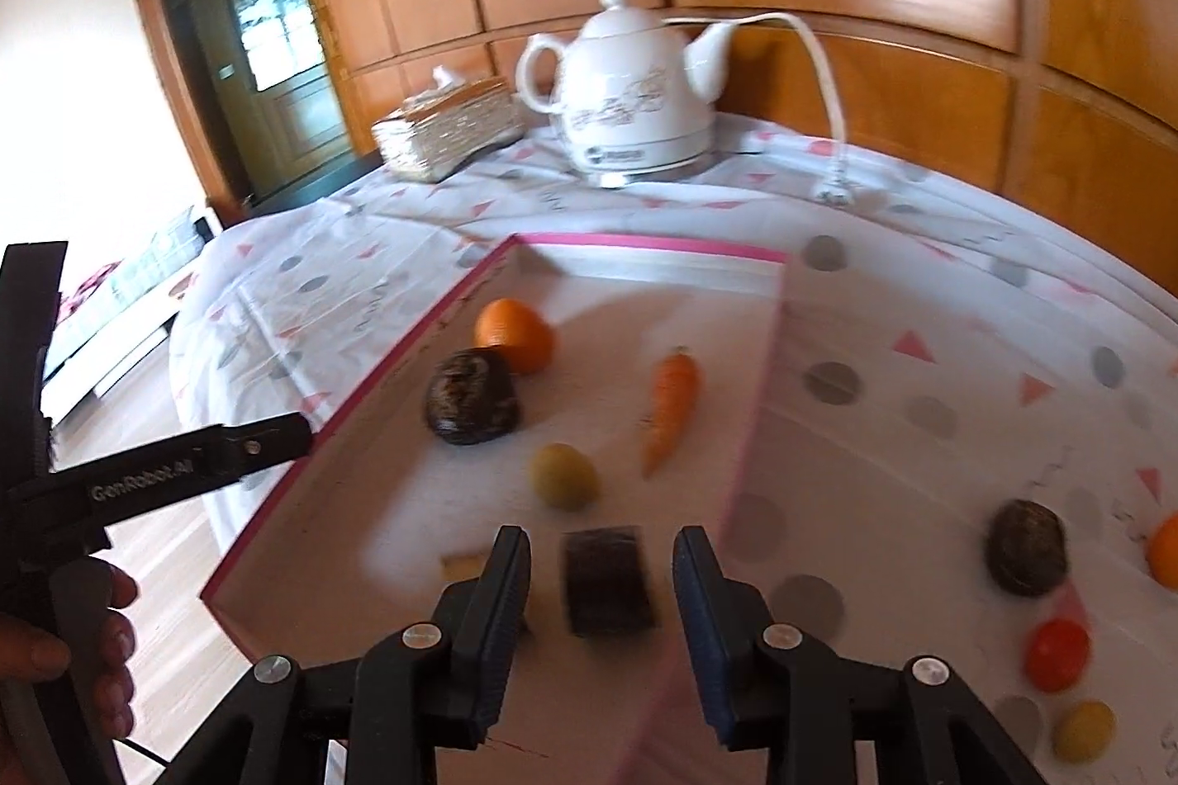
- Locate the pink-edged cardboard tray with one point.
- x=750, y=397
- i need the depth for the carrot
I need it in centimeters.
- 22 cm
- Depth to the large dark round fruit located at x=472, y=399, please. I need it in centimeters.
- 22 cm
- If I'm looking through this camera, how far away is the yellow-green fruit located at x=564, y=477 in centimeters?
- 19 cm
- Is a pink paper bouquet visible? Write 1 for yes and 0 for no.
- 0
